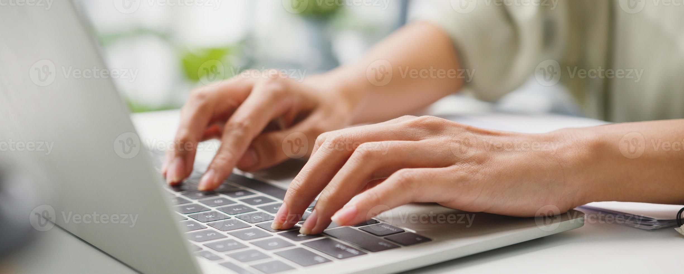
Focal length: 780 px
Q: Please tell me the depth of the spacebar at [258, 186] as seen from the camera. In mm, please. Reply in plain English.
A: The spacebar at [258, 186] is at a depth of 524 millimetres.
